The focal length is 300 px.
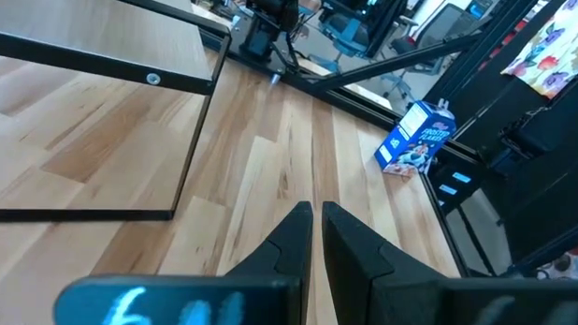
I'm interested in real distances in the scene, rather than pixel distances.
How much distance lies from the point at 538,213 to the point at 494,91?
1398 millimetres

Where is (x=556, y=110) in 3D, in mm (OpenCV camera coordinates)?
(553, -108, 611)

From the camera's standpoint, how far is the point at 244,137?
416mm

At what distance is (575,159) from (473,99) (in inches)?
52.56

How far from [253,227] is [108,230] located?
0.130 m

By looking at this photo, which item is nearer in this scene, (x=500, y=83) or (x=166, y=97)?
(x=166, y=97)

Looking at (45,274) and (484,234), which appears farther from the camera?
(484,234)

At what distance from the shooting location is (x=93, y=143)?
0.987ft

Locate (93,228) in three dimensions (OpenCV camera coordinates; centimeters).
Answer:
(-15.7, 5.3, 24.2)

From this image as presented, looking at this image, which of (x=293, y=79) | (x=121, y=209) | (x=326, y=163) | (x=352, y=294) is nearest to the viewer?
(x=352, y=294)

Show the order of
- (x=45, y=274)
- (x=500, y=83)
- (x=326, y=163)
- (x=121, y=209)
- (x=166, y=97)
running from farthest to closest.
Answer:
(x=500, y=83)
(x=326, y=163)
(x=166, y=97)
(x=121, y=209)
(x=45, y=274)

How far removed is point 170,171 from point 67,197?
0.300ft

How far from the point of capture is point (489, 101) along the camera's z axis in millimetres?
2975

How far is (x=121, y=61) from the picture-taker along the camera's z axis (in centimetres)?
16.6

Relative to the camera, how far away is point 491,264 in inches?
80.12

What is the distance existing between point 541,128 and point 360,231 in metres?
0.758

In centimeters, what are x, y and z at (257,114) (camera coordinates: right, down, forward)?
(-4.8, -7.4, 47.1)

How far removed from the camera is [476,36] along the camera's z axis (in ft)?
1.692

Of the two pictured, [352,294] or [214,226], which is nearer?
[352,294]

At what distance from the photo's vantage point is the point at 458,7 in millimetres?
3453

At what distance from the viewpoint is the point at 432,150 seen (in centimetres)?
49.5

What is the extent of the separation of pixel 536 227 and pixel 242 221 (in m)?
2.555

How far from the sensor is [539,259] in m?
1.952
